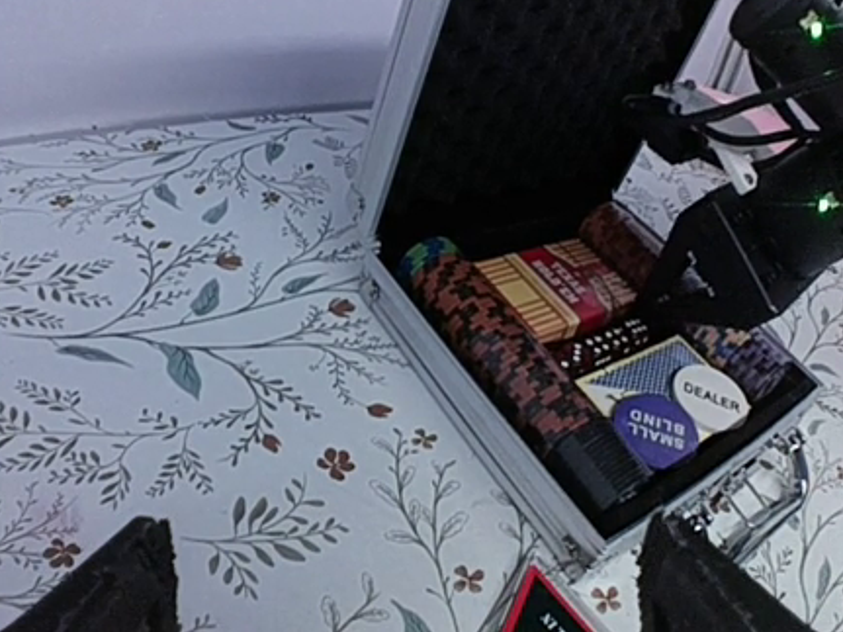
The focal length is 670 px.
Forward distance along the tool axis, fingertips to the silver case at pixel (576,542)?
4.1 inches
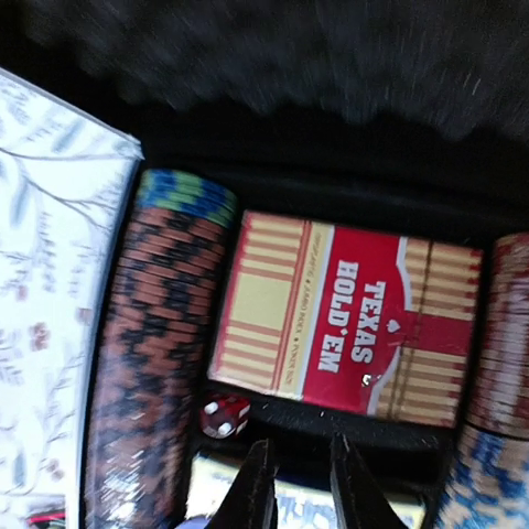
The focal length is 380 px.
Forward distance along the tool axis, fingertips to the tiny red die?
1.4 inches
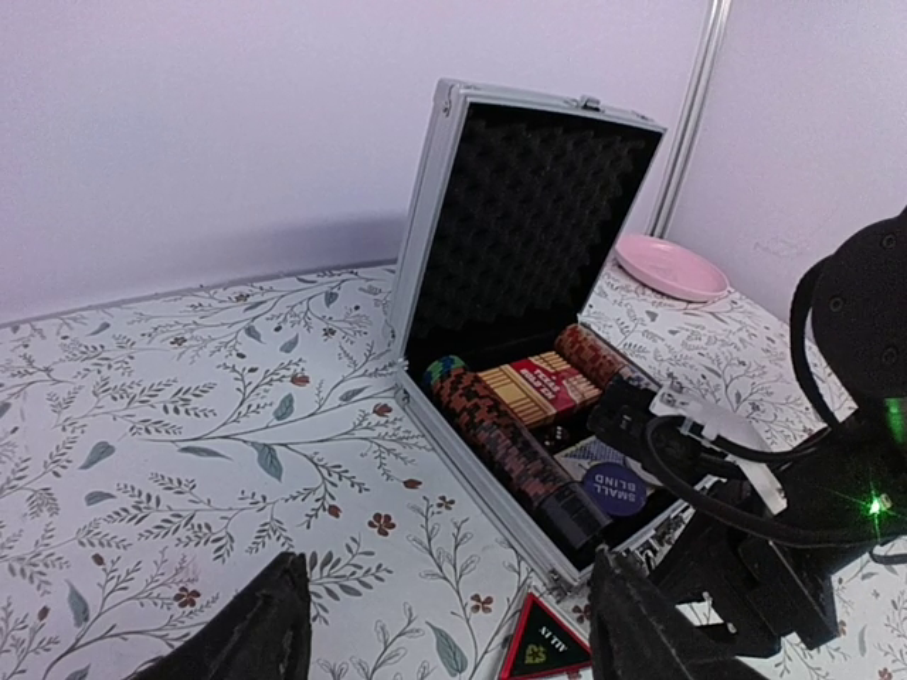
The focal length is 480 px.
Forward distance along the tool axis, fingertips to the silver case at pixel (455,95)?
8.4 inches
